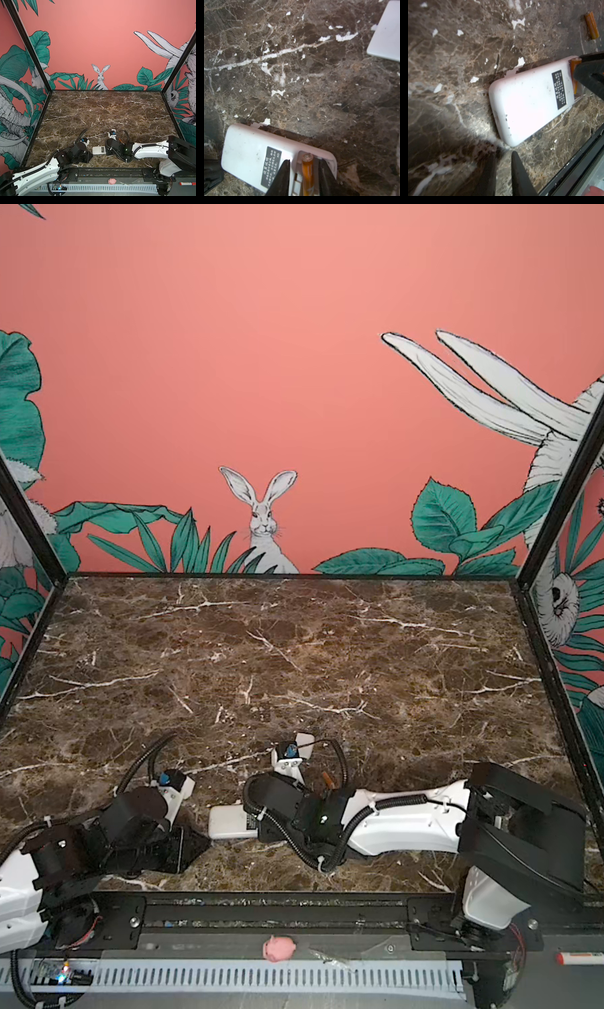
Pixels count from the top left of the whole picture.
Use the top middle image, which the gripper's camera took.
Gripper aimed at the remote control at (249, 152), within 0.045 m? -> nope
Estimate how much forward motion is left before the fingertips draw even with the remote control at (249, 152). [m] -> 0.022 m
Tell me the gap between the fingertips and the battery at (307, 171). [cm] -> 0.6 cm
